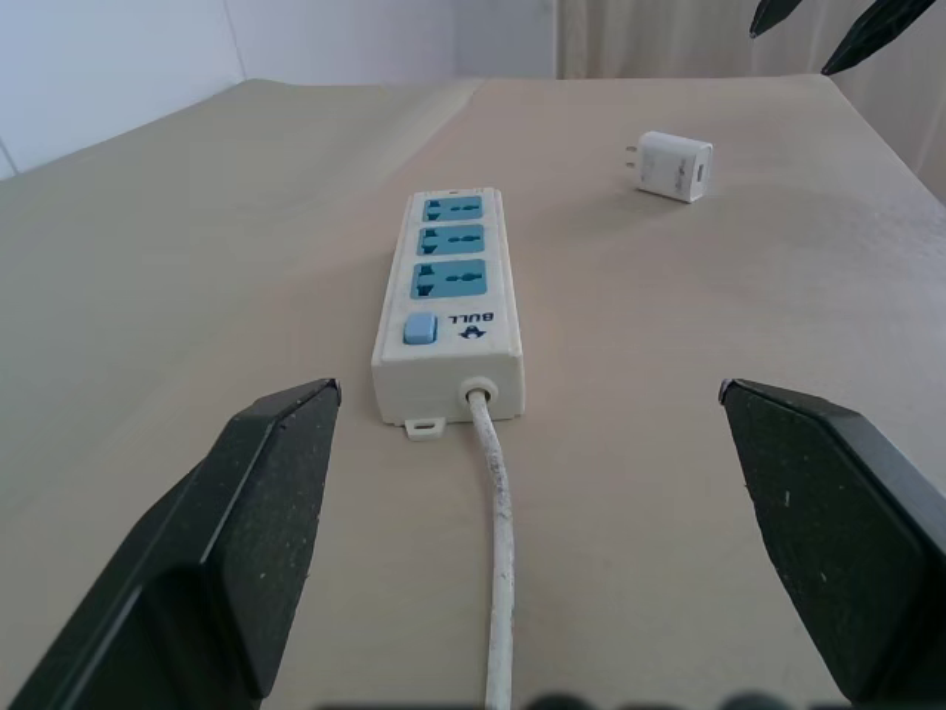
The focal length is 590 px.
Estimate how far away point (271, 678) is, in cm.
7.1
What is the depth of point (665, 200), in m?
0.394
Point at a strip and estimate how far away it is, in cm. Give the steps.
Location: (451, 293)
Edges: (380, 318), (515, 301)
Size in the image = sqrt((515 - 380)^2 + (318 - 301)^2) = 136 px
Real size: about 5.4 cm
Distance from the camera = focal length * real size / size in the image = 590 * 5.4 / 136 = 23.4 cm
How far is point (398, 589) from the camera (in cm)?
17.3
